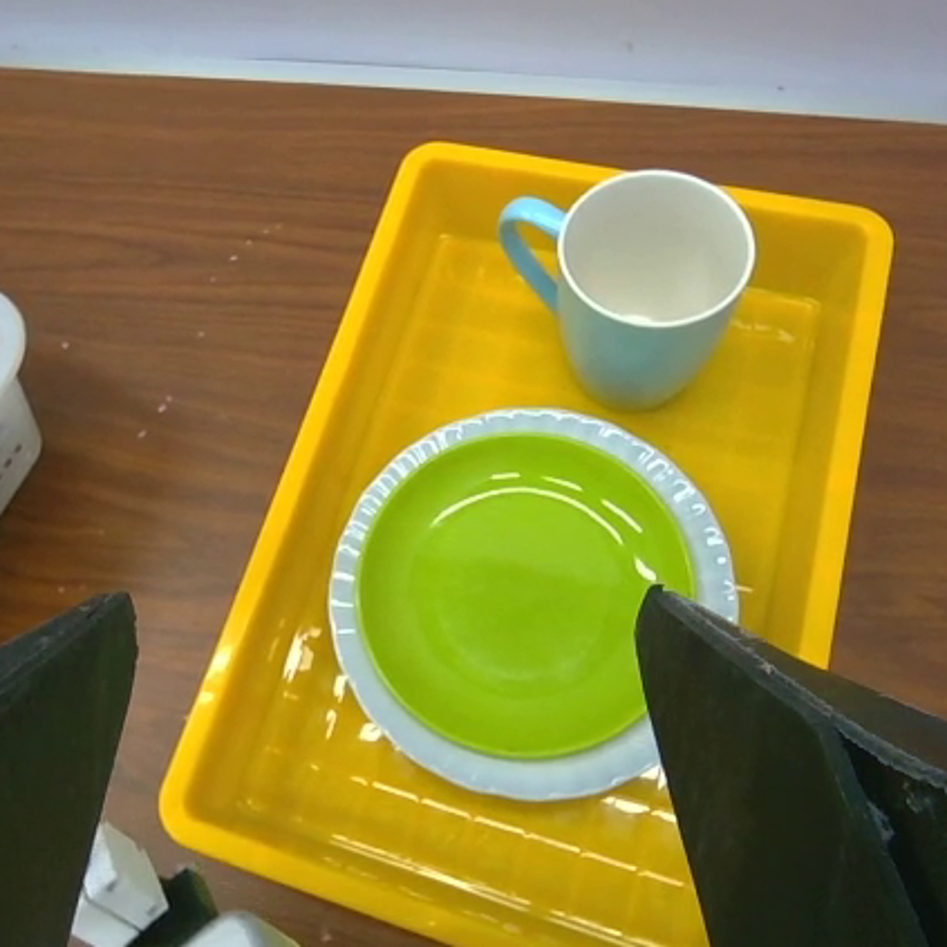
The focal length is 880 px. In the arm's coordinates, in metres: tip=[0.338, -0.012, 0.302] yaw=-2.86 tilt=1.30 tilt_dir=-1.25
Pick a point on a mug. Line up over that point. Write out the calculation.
Mug: at (654, 242)
Going straight down, the gripper lands at: (470, 783)
Offset right in the image: about 0.099 m
Offset up in the image: about 0.235 m
Image right, in the arm's axes = (cos(yaw), sin(yaw)) = (cos(-2.86), sin(-2.86)) = (-0.961, -0.278)
Image up, in the arm's axes = (-sin(yaw), cos(yaw)) = (0.278, -0.961)
Move = offset right * image right + offset up * image up = 0.099 * (-0.961, -0.278) + 0.235 * (0.278, -0.961) = (-0.030, -0.253) m
New position = tip + move = (0.338, -0.012) + (-0.030, -0.253) = (0.308, -0.265) m
Length of the move = sqrt((-0.030)^2 + (-0.253)^2) = 0.255 m
Lined up to begin with (within 0.02 m)? 0.255 >= 0.02, so no
